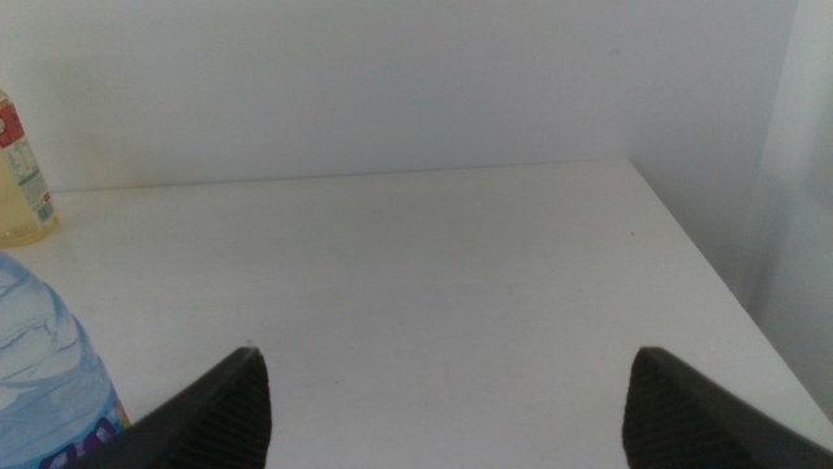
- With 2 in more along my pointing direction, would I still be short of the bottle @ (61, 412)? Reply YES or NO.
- YES
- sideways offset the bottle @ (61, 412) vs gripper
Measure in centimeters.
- Something like 14.9 cm left.
